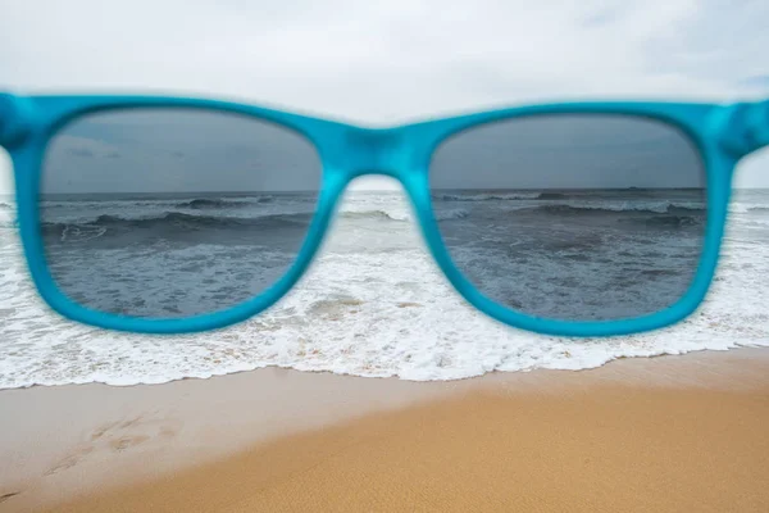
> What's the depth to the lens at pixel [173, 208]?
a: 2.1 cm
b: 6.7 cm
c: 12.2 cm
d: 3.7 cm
c
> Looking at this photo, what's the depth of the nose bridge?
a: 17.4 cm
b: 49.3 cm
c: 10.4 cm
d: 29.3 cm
c
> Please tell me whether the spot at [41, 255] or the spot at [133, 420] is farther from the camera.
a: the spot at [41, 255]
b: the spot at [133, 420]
b
